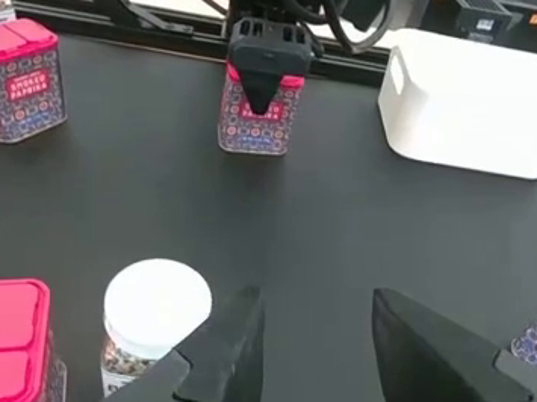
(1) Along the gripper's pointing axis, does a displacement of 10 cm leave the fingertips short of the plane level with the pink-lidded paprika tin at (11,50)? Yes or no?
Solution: yes
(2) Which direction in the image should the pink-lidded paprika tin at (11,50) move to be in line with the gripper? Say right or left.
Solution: right
